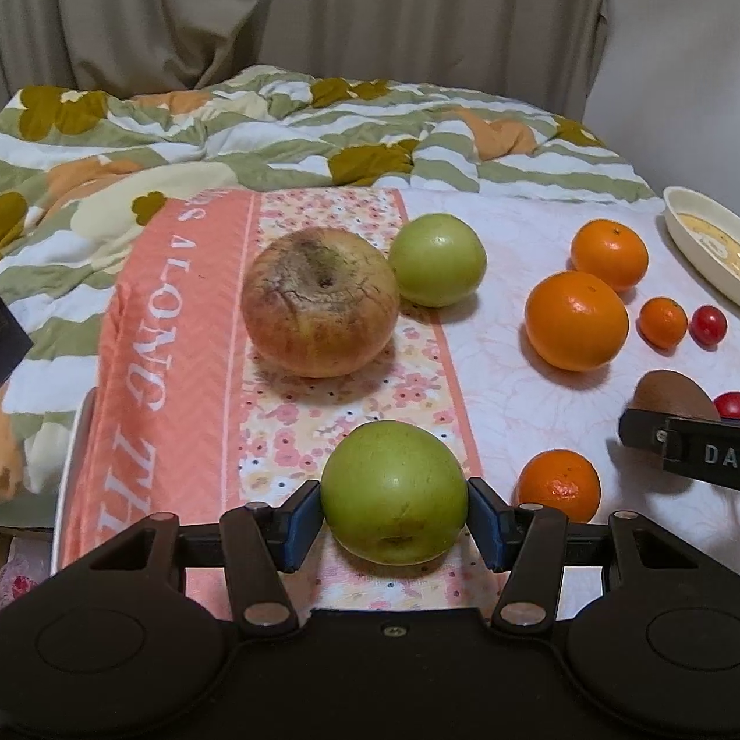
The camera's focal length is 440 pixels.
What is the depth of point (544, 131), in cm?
91.0
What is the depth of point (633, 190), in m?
0.799
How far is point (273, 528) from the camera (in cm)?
10.9
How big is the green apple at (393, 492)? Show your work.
Actual size ~ 4.8 cm
Endpoints: (320, 492), (466, 492)
Size in the image = 466 - 320 = 146 px
